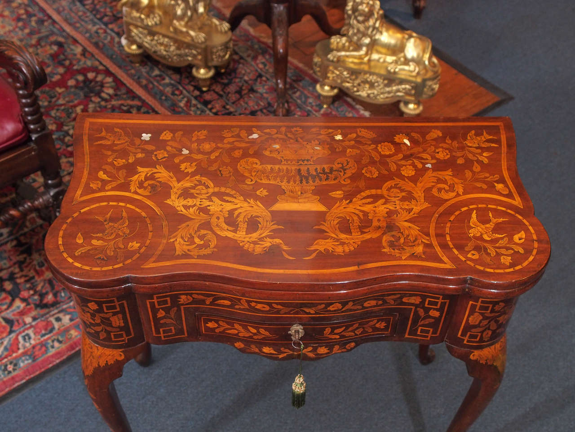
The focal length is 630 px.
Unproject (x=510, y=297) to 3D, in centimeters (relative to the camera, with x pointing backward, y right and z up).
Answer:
(-118, 42, -15)

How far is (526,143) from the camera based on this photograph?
2420 mm

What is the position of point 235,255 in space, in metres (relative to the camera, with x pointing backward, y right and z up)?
(-1.20, -0.10, -0.08)

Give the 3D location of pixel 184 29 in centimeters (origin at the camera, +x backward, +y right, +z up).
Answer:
(-242, -40, 72)

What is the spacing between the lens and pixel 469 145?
4.69 ft

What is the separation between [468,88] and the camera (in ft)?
8.64

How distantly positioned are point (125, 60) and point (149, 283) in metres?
1.72

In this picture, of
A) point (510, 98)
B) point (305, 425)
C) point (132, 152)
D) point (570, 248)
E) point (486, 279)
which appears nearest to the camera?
point (486, 279)

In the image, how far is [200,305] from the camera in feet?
4.08

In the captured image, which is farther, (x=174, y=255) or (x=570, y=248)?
(x=570, y=248)

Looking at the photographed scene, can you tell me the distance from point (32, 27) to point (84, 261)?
1.98m

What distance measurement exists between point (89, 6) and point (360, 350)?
2.05 metres

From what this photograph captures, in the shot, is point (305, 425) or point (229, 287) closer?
point (229, 287)

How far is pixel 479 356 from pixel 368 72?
135 centimetres

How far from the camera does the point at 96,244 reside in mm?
1201

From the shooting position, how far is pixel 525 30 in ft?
9.70

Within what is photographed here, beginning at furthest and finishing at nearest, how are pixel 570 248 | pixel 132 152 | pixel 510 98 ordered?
1. pixel 510 98
2. pixel 570 248
3. pixel 132 152

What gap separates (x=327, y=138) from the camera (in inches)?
57.0

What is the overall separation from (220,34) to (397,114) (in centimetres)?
76

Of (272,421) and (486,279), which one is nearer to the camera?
(486,279)

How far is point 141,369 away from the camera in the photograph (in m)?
1.74

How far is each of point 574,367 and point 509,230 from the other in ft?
2.56

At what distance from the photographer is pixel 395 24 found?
9.61 ft
